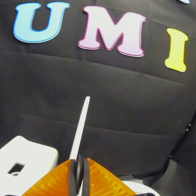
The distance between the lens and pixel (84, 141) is 0.790 meters.
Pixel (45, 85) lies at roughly 0.735 meters from the camera.
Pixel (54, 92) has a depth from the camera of 0.743 meters.
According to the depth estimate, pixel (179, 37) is 0.734 meters from the camera.
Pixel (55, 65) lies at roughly 0.719 meters from the camera.
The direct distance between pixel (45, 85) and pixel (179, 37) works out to 0.860 meters.
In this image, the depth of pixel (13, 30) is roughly 0.672 meters.
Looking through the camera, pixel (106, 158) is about 0.825 meters away.
